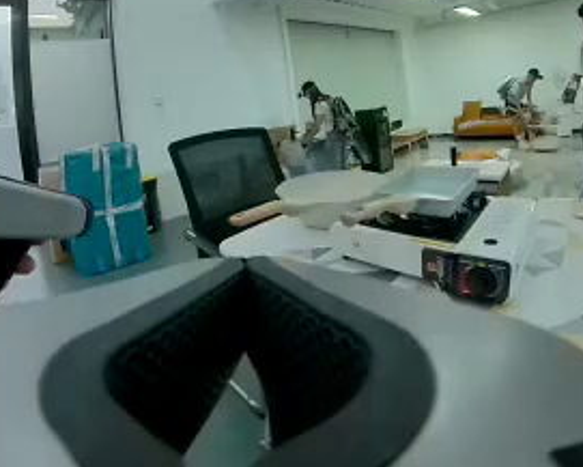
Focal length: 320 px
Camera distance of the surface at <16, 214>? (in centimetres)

13.9cm.

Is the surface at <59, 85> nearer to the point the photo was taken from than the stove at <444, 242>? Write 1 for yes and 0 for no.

0

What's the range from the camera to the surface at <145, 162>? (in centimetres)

308.7cm.

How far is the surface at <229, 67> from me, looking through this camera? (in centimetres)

334.2cm.

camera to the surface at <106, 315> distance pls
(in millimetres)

75mm.

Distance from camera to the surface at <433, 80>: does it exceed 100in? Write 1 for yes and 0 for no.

1

